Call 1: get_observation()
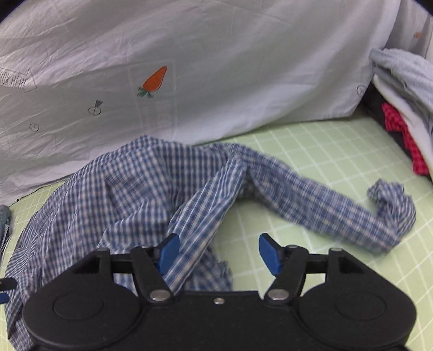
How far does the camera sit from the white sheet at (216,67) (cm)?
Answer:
Seen from the camera, the white sheet at (216,67) lies at a depth of 31.5 centimeters.
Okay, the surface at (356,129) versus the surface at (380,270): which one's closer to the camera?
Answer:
Comparing the surface at (356,129) and the surface at (380,270), the smaller distance from the camera belongs to the surface at (380,270).
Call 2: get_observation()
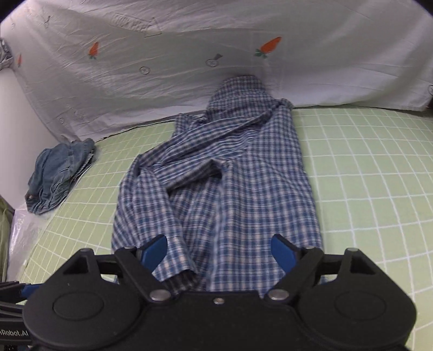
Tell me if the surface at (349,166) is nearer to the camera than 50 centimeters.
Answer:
yes
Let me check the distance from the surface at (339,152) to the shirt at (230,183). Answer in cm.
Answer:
The segment joining the surface at (339,152) and the shirt at (230,183) has a length of 20.4 centimeters.
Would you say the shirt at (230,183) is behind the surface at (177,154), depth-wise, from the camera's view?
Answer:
no
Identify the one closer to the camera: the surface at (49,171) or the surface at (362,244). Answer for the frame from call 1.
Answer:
In the depth comparison of the surface at (49,171) and the surface at (362,244), the closer one is the surface at (362,244).
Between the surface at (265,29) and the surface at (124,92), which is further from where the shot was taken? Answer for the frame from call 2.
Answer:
Of the surface at (124,92) and the surface at (265,29), the one farther from the camera is the surface at (124,92).
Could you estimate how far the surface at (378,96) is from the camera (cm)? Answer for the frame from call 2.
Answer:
The distance from the camera to the surface at (378,96) is 33.3 centimeters.
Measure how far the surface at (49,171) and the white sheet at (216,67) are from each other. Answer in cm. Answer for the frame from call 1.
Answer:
The straight-line distance between the surface at (49,171) and the white sheet at (216,67) is 50.2 centimeters.
